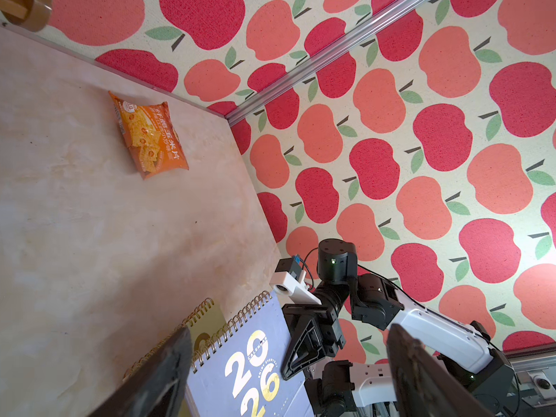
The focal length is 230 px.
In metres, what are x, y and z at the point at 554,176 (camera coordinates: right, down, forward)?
(0.735, -0.080, 0.591)

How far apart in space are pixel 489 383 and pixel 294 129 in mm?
751

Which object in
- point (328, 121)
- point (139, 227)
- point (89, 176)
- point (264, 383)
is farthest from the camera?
point (328, 121)

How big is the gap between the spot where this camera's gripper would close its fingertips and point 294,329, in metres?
0.266

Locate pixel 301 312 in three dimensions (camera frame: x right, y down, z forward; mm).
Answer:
(36, 144, 349)

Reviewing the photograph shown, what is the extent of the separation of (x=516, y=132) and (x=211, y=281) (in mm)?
858

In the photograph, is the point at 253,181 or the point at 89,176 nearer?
the point at 89,176

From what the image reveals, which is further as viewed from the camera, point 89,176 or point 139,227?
point 139,227

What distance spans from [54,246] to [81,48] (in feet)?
1.111

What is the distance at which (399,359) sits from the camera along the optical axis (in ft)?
0.279

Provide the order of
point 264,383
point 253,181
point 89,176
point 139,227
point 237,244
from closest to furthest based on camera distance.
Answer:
point 264,383 → point 89,176 → point 139,227 → point 237,244 → point 253,181

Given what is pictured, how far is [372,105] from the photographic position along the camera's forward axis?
0.720 meters

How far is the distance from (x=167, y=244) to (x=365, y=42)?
0.773 m

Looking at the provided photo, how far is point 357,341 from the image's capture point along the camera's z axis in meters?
0.828

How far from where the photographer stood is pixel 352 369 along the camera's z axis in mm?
534

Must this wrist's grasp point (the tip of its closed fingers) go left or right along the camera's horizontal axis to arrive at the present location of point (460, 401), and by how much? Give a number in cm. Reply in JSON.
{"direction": "right", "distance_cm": 4.3}

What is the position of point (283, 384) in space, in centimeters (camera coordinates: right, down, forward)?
(0.8, 20.9, 29.9)

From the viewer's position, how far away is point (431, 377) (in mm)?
67

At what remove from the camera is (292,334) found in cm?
33.3

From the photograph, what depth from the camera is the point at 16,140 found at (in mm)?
273

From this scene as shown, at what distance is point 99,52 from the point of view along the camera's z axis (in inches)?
16.85

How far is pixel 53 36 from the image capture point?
0.367 metres

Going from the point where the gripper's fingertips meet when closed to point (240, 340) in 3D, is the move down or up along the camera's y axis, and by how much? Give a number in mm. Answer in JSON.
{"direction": "down", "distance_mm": 86}

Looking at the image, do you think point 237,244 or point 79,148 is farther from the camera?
point 237,244

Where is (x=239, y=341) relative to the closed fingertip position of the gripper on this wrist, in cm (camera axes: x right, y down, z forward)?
(-4.5, 8.7, 16.3)

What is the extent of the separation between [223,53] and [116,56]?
0.230 metres

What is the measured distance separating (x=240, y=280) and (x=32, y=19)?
477 mm
